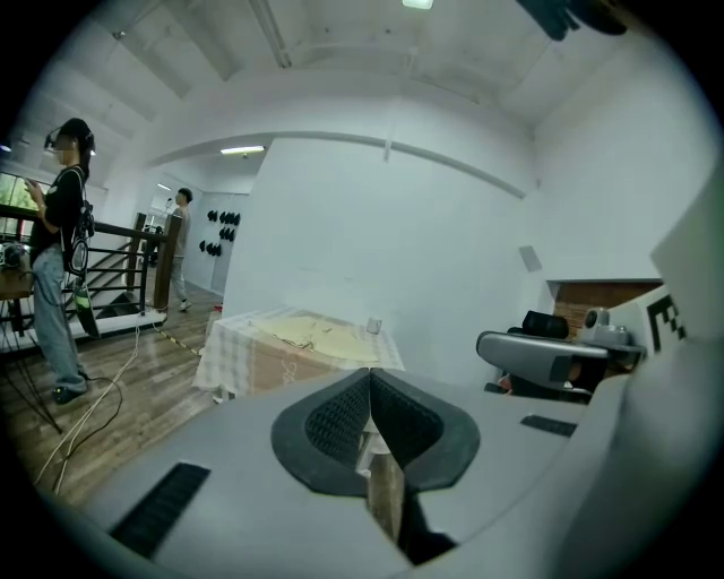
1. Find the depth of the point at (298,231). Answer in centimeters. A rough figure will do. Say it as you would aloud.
One hundred fourteen centimetres.
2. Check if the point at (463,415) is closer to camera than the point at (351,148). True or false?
True.
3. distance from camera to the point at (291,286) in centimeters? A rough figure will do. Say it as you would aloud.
One hundred fifteen centimetres.
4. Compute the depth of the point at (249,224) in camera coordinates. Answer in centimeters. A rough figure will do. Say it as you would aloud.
One hundred sixteen centimetres.
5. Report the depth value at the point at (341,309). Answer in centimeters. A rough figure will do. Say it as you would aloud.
One hundred fifteen centimetres.
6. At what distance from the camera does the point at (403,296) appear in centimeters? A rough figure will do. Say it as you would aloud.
One hundred thirteen centimetres.
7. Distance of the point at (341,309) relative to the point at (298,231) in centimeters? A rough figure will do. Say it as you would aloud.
Sixty-four centimetres.
